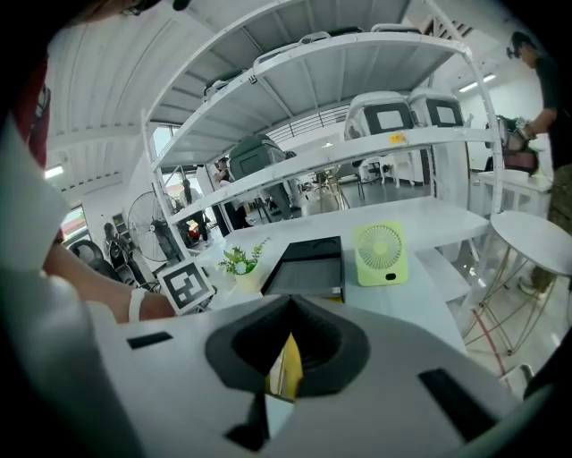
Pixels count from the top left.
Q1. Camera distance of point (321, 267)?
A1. roughly 36.8 centimeters

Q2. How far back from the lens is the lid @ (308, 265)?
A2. roughly 39.4 centimeters

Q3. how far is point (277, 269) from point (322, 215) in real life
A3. roughly 79.9 centimeters

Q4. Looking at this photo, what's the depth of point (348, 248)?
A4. roughly 53.6 centimeters

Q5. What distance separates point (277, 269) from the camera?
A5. roughly 41.3 centimeters

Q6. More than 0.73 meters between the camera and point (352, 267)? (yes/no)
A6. no

